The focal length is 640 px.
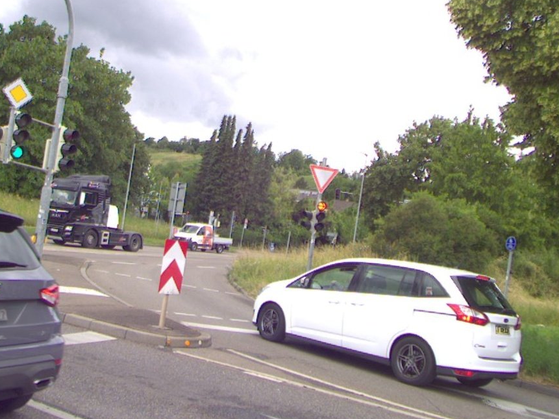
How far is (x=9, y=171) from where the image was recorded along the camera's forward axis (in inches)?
2082

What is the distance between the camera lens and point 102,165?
6149cm

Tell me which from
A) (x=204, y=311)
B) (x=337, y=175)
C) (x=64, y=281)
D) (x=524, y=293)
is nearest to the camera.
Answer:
(x=64, y=281)

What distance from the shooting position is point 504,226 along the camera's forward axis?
107 feet

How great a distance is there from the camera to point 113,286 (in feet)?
50.7

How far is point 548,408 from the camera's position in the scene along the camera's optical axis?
9066mm

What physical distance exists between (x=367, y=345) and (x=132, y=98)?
58.2 meters

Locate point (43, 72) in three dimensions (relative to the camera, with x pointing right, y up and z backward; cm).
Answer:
(-2061, 1154, -5436)

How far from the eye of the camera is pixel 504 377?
885 centimetres

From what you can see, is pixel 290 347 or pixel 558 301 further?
pixel 558 301

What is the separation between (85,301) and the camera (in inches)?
164

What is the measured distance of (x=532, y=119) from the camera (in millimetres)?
14092

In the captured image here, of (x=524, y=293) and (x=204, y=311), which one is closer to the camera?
(x=204, y=311)

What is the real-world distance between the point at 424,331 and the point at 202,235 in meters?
45.2

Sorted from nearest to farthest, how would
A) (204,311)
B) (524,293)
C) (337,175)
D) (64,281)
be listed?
(64,281) < (204,311) < (337,175) < (524,293)

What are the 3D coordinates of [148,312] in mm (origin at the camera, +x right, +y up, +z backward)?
(-2236, -1679, -10646)

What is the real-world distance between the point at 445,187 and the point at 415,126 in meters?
11.9

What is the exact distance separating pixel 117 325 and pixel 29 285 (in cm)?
526

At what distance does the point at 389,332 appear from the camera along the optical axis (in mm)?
9175

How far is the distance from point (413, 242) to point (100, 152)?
41893 millimetres

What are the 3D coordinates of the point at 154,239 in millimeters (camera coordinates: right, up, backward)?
(-11319, -2613, -56697)

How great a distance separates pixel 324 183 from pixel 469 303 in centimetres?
977

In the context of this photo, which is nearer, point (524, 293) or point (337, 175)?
point (337, 175)
